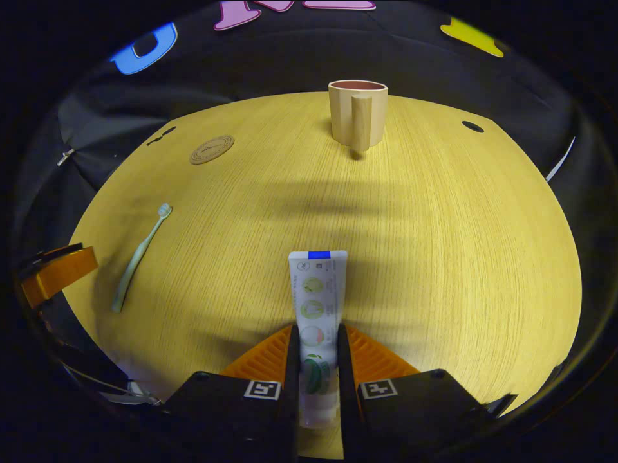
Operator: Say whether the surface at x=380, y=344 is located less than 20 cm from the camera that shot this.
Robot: Yes
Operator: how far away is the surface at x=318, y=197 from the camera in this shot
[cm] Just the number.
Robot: 22.4
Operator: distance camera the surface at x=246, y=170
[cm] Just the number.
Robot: 26.9
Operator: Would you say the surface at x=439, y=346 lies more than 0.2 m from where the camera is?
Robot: No
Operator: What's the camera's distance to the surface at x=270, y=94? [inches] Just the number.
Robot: 18.9
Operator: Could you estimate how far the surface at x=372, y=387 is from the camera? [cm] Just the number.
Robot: 5.7
